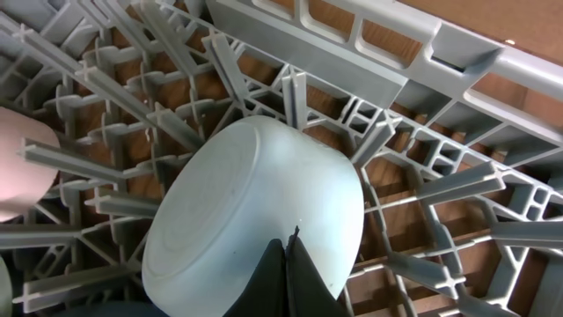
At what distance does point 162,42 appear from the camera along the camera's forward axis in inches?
7.87

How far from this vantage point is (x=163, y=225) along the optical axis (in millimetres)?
142

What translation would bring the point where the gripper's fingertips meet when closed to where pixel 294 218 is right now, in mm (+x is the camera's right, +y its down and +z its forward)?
(6, -12, 12)

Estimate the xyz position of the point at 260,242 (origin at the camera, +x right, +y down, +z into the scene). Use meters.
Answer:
(-0.007, 0.031, 0.104)

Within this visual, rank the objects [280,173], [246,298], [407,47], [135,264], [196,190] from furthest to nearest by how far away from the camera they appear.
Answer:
[407,47]
[135,264]
[196,190]
[280,173]
[246,298]

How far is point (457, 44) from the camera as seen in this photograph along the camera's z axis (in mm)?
143

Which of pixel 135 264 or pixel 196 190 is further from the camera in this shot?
pixel 135 264

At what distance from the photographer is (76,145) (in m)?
0.230

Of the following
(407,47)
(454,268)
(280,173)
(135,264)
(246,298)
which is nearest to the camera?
(246,298)

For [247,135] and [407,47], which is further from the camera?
[407,47]

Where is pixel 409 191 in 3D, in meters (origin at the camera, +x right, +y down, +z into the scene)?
(0.098, 0.026, 0.214)

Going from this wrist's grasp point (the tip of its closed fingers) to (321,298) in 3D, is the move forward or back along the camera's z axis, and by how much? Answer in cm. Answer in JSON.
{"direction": "back", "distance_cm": 3.3}

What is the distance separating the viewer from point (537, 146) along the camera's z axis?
17.8 centimetres

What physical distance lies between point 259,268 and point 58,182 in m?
0.221

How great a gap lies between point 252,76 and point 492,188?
18.9 centimetres

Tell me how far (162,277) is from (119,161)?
0.473ft

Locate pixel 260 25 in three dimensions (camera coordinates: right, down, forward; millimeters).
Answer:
(-13, -95, 206)

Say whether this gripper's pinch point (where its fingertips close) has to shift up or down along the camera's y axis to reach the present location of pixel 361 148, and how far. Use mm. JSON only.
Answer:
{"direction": "up", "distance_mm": 40}

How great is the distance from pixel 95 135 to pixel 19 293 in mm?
119

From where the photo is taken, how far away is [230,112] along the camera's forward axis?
227 millimetres

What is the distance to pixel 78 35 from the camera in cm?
26.2

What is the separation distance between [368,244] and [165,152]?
17.1 centimetres

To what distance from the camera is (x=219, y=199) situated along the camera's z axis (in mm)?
117

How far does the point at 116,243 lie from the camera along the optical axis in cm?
20.4

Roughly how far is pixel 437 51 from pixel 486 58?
23 millimetres

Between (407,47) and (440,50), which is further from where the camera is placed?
(407,47)

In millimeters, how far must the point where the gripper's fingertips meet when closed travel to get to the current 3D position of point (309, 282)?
29
